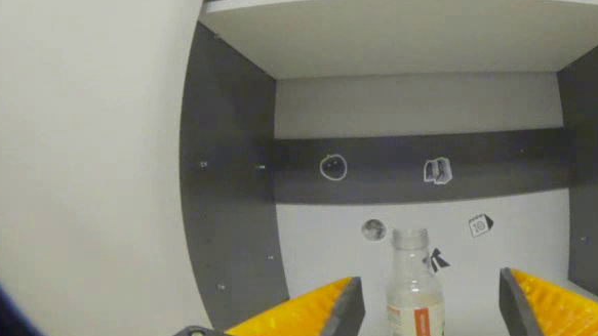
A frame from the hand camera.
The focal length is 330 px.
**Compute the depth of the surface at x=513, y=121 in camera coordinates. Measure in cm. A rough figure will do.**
The estimated depth of the surface at x=513, y=121 from the camera is 45 cm.

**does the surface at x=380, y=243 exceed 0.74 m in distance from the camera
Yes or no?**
No.

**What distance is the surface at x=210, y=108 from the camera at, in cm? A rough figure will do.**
The range from the camera to the surface at x=210, y=108 is 38 cm.

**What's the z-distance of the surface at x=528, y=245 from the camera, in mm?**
The camera sees the surface at x=528, y=245 at a depth of 446 mm.

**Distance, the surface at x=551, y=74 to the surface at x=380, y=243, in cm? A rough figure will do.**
The surface at x=551, y=74 and the surface at x=380, y=243 sit about 46 cm from each other.

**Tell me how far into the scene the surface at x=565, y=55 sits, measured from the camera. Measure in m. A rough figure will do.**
Seen from the camera, the surface at x=565, y=55 lies at a depth of 0.34 m.

